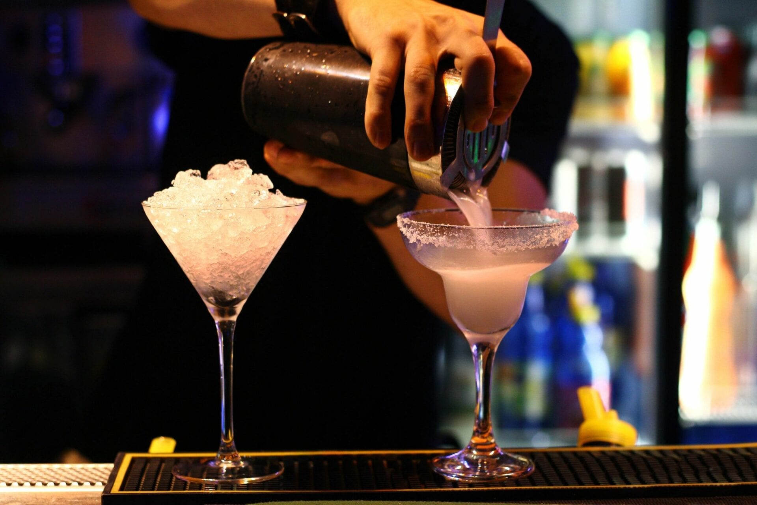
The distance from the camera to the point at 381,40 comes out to 75.6 centimeters.
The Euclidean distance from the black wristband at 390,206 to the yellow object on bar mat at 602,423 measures 24.7 centimeters.
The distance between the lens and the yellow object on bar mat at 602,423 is 82.7 centimeters.
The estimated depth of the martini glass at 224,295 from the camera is 77.2 centimeters.
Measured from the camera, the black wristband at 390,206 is 96.6 centimeters away.
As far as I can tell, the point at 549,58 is 106.8 centimeters from the camera.
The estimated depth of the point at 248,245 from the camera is 75.2 centimeters.
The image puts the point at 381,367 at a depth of 115.3 centimeters.
